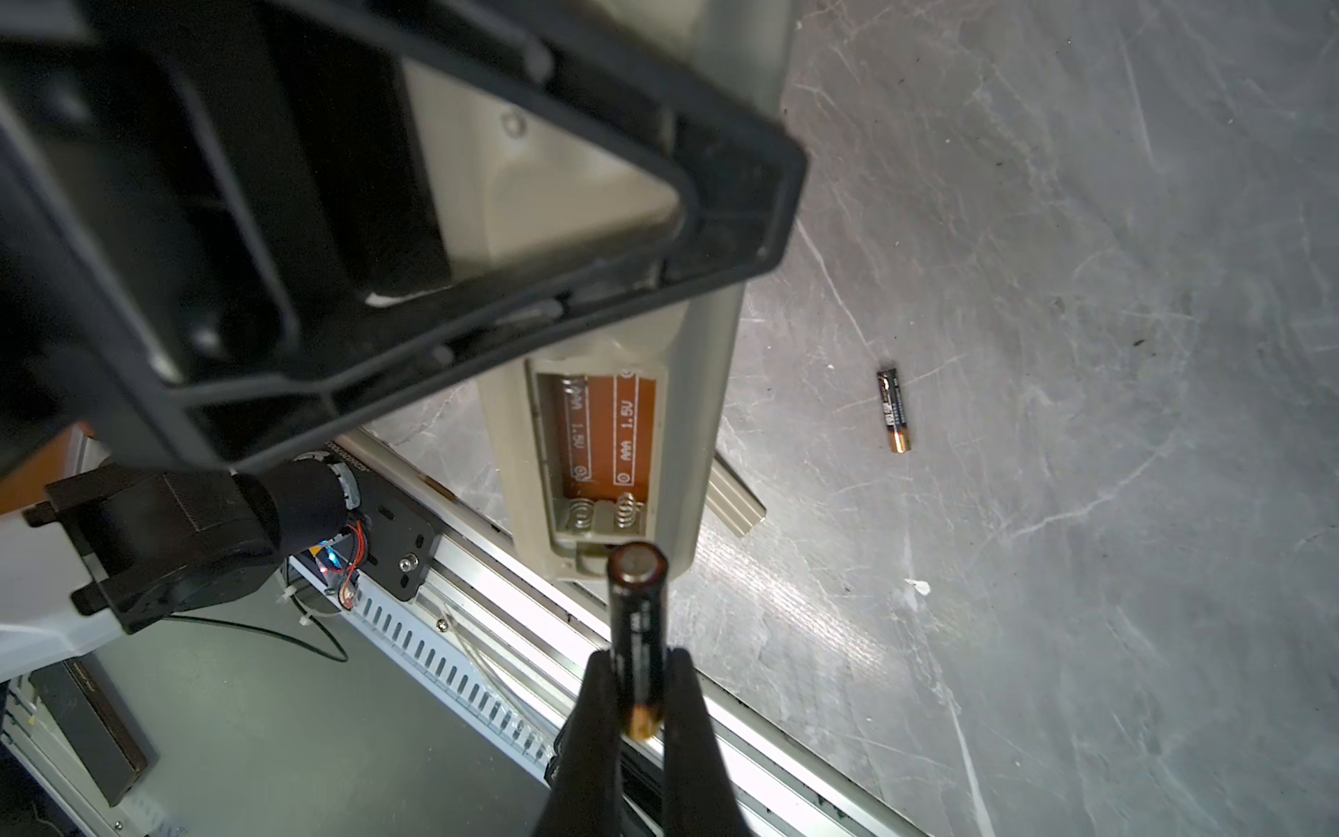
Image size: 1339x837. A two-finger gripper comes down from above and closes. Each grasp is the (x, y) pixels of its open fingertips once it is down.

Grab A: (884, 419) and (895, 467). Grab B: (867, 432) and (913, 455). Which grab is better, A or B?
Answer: B

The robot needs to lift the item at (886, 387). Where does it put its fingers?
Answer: [[884, 338], [900, 478]]

